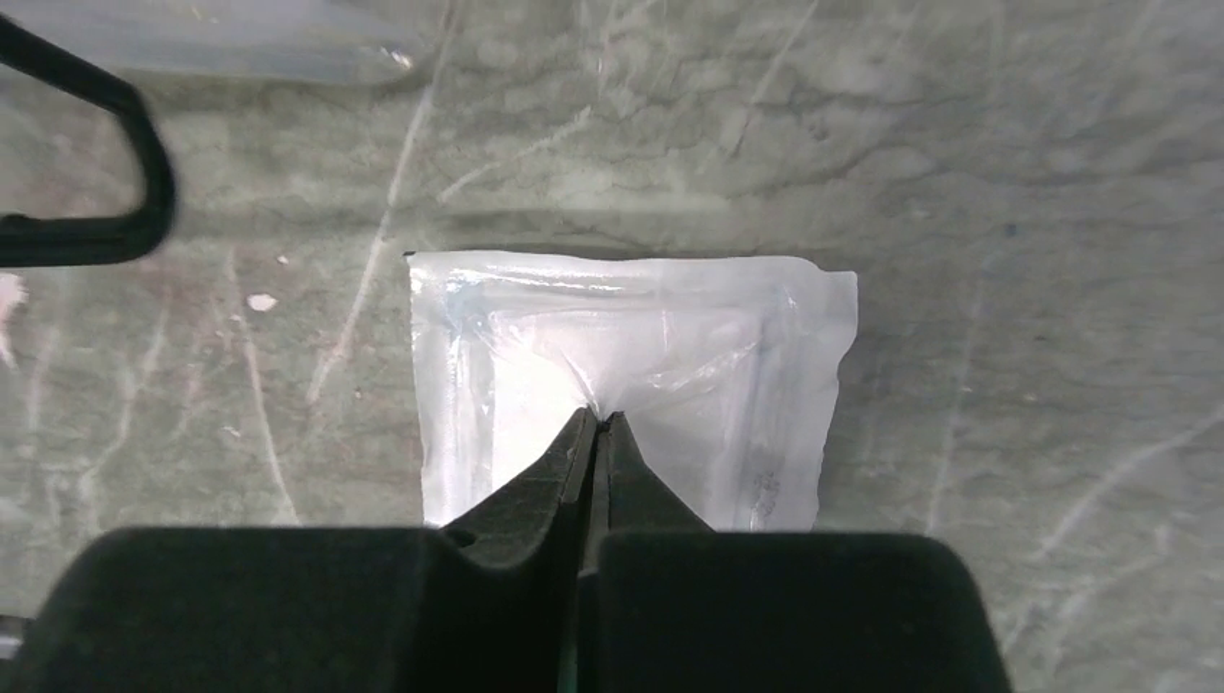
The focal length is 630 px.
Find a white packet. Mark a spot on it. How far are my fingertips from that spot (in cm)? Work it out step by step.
Where the fingertips would meet: at (599, 422), depth ≈ 14.9 cm
White packet: at (699, 345), depth ≈ 17.1 cm
Forward = object depth − fingertip depth = 17.1 − 14.9 = 2.2 cm
Right of the fingertips ≈ 2.6 cm
Down from the fingertips ≈ -1.8 cm
Straight-line distance = √(forward² + right² + down²) = √(2.2² + 2.6² + (-1.8)²) = 3.9 cm
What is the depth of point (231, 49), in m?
0.158
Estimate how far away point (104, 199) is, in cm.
17.4
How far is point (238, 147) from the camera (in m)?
0.166
